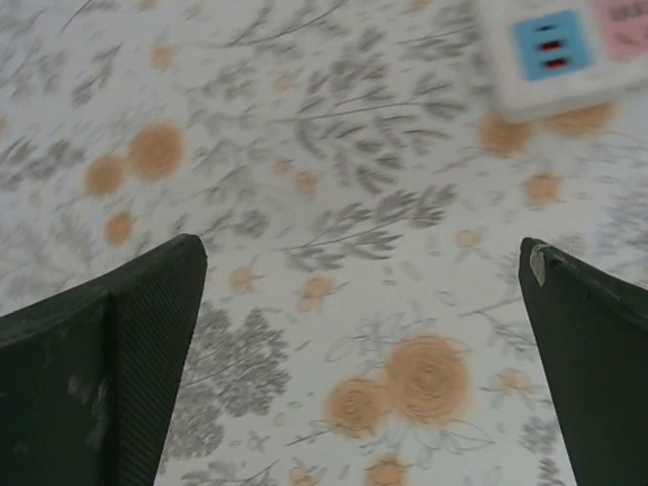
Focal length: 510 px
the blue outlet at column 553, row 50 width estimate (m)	0.034
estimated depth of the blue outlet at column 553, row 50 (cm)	26.3
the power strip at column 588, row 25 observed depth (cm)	26.1
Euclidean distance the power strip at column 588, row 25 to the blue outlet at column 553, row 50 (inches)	0.9
